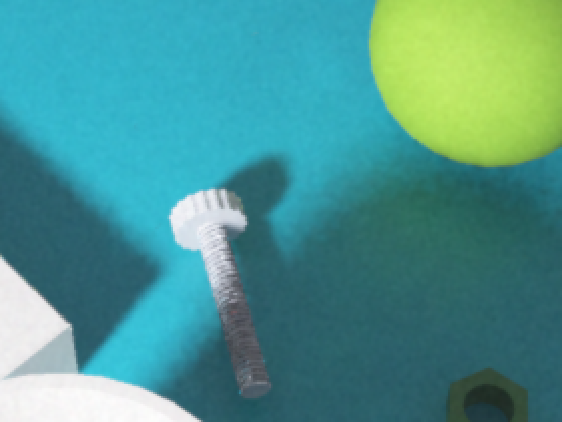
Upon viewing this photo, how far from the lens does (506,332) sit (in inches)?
17.32

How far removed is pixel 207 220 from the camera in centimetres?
43.9

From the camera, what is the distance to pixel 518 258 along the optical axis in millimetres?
452

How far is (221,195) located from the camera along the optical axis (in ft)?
1.442

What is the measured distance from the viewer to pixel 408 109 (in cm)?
44.0
